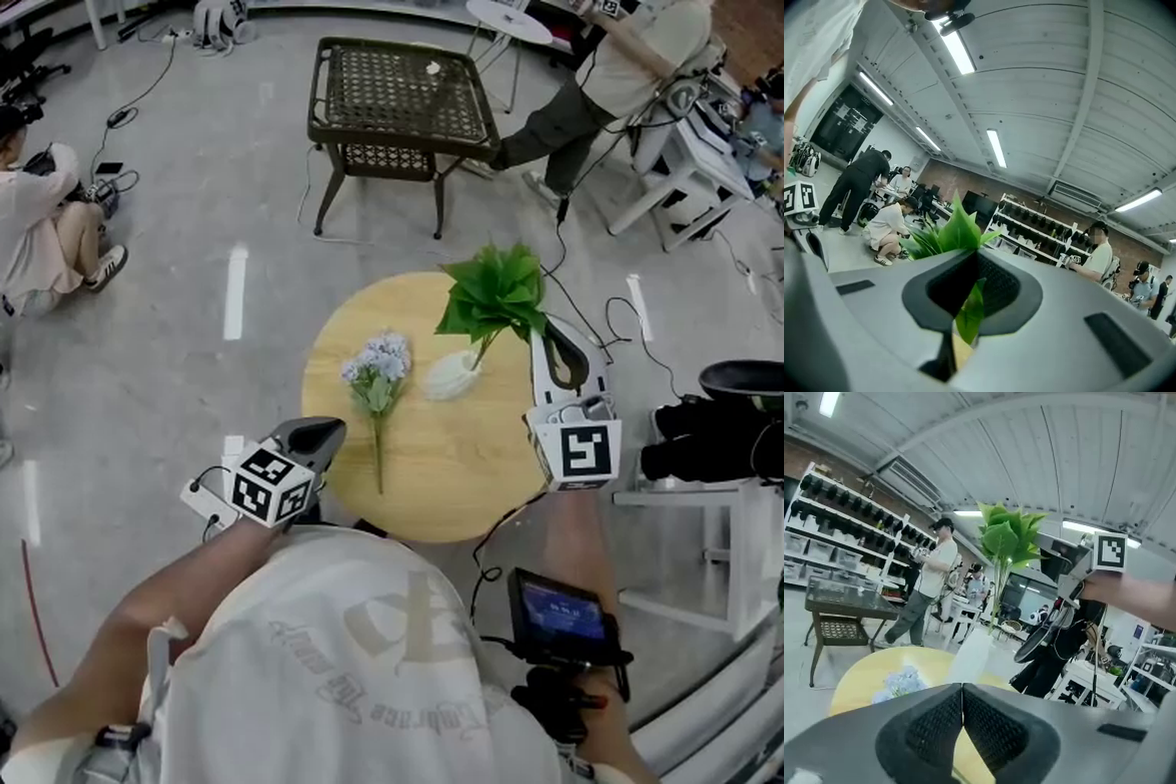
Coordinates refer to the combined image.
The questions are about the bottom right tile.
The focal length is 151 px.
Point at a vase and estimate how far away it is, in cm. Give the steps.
Location: (972, 655)
Edge pixels: (957, 651), (985, 663)
Apparent size = sqrt((985 - 957)**2 + (663 - 651)**2) = 30 px
True size ~ 6.6 cm
Depth = focal length * true size / apparent size = 151 * 6.6 / 30 = 33.2 cm
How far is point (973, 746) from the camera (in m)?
0.252
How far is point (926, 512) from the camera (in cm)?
350.8
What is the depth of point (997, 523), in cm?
26.1
